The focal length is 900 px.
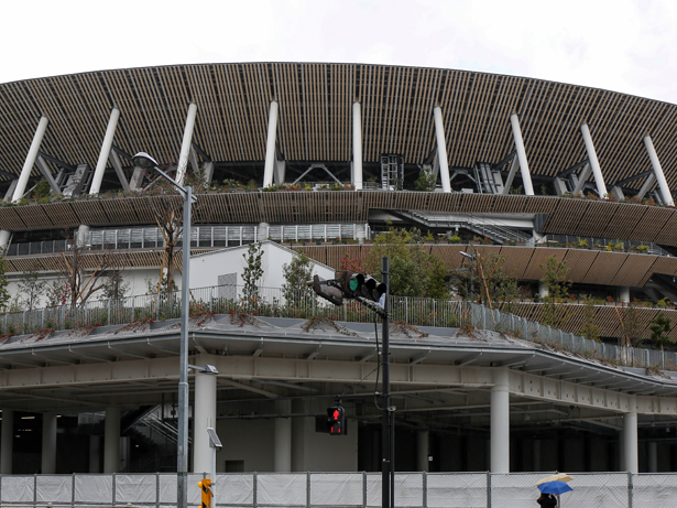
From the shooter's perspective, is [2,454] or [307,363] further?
[2,454]

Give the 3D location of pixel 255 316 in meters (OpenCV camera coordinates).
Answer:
(-2.89, 2.20, 31.46)

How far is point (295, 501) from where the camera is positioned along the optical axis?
82.1 feet

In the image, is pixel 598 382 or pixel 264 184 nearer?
pixel 598 382

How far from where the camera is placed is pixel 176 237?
51807 millimetres

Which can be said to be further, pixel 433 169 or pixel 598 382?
pixel 433 169

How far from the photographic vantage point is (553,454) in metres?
62.4

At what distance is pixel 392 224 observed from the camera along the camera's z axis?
60.6 metres

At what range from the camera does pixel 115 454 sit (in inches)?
1706

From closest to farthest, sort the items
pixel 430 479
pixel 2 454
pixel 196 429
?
pixel 430 479 < pixel 196 429 < pixel 2 454

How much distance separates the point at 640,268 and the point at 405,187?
57.8 ft

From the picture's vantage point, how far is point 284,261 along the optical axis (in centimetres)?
3706

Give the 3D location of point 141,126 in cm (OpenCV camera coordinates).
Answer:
(-1391, -902, 6322)

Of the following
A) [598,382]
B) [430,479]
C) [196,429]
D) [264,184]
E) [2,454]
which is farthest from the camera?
[264,184]

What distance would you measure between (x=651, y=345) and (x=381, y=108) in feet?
77.1

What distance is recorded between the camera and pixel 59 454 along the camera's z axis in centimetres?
5673

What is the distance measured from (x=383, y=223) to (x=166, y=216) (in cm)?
1587

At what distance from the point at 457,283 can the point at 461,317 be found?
16.4 meters

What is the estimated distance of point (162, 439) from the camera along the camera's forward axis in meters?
51.0

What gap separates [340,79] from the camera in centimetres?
5983

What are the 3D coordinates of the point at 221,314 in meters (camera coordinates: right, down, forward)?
(-4.08, 2.11, 31.37)

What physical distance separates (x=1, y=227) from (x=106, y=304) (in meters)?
32.2

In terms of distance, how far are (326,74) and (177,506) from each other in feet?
131
